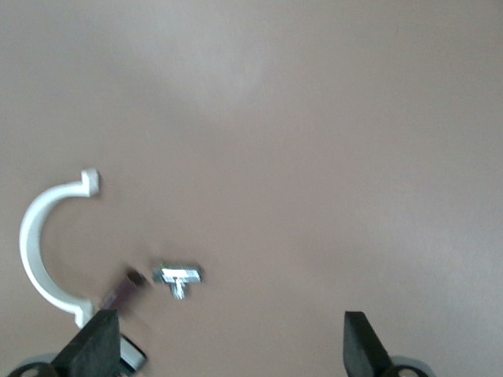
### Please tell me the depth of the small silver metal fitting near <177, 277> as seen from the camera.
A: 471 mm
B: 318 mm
A

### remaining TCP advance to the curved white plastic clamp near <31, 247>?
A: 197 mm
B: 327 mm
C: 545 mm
B

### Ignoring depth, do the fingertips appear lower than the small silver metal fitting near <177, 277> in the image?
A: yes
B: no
A

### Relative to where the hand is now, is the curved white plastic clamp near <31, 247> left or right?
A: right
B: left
B

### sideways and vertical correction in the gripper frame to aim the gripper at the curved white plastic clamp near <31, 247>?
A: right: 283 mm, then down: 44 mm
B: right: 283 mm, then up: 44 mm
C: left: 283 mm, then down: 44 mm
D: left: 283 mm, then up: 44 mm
C

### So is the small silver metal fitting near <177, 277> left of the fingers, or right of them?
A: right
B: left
B

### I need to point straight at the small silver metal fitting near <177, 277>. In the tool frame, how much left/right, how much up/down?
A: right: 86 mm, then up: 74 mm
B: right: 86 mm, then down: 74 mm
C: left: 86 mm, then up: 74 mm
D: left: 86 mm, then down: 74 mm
D

